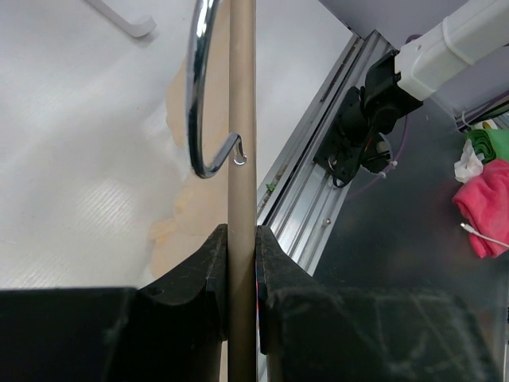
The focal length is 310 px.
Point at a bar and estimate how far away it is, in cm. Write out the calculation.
Location: (241, 120)
Edge pixels: (228, 191), (256, 191)
Span in pixels = 256 - 228 = 28 px
Actual span ≈ 1.0 cm
Depth = focal length × actual span / span in pixels = 310 × 1.0 / 28 = 11.1 cm
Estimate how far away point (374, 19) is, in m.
0.672
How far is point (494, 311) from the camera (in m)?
0.584
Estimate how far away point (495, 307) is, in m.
0.589
